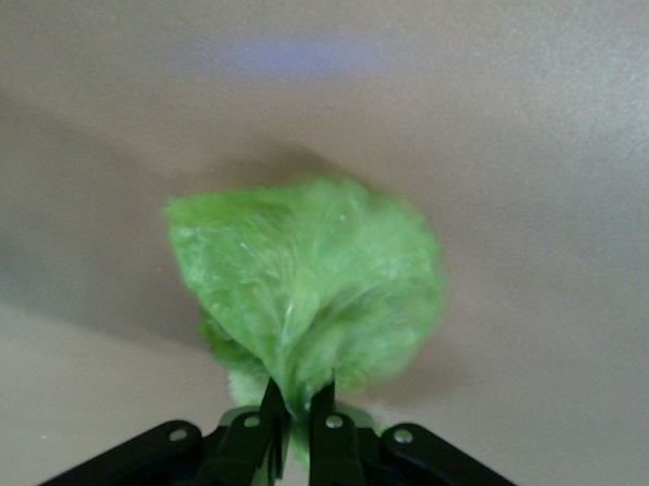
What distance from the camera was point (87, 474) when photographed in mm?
97

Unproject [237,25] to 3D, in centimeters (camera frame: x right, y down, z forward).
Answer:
(-2.4, -5.9, 11.3)

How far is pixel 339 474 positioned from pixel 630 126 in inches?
4.77

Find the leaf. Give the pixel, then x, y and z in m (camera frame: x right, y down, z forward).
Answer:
(310, 288), at (-0.004, 0.015, 0.133)

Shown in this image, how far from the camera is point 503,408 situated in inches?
6.74

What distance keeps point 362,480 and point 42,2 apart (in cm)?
14.7

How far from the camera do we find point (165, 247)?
148mm

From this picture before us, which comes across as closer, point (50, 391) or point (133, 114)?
point (133, 114)

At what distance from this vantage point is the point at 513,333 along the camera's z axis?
153 millimetres

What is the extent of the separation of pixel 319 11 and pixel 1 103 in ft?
0.335

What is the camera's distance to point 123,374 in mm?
181

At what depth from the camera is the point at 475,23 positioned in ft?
0.352

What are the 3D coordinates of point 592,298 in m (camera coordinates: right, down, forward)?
(0.094, 0.019, 0.143)

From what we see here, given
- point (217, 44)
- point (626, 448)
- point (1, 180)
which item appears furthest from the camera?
point (626, 448)

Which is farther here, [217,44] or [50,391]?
[50,391]

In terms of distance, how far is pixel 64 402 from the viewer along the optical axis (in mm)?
194

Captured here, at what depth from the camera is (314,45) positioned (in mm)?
113

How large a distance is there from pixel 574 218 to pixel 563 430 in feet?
0.332
